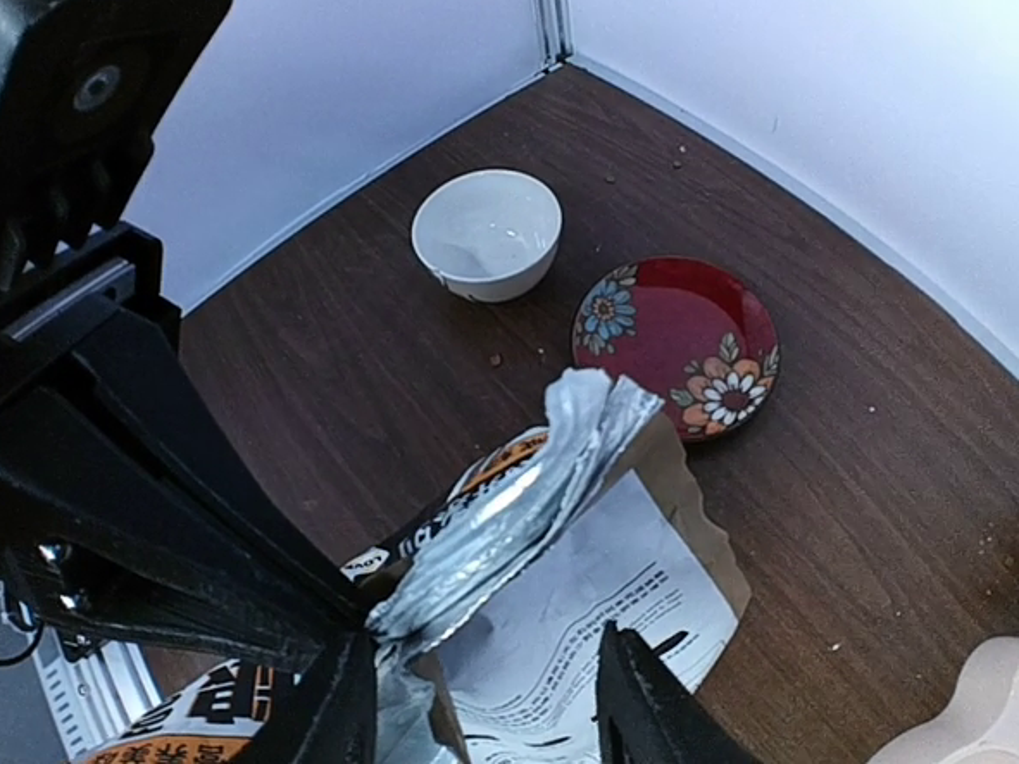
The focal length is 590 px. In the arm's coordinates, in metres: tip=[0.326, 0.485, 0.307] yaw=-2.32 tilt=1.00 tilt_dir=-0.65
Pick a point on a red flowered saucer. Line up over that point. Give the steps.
Red flowered saucer: at (676, 325)
Going straight down, the gripper lands at: (558, 677)
Error right in the image ≈ 0.110 m
Error up in the image ≈ 0.247 m
Image right, in the arm's axes = (cos(yaw), sin(yaw)) = (cos(-2.32), sin(-2.32)) = (-0.681, -0.732)
Image up, in the arm's axes = (-sin(yaw), cos(yaw)) = (0.732, -0.681)
Move = error right × image right + error up × image up = 0.110 × (-0.681, -0.732) + 0.247 × (0.732, -0.681) = (0.106, -0.249) m
Goal = tip + move = (0.326, 0.485) + (0.106, -0.249) = (0.432, 0.236) m
Distance to move = √(0.106² + (-0.249)²) = 0.271 m
Lined up already (within 0.02 m)? 0.271 ≥ 0.02, so no
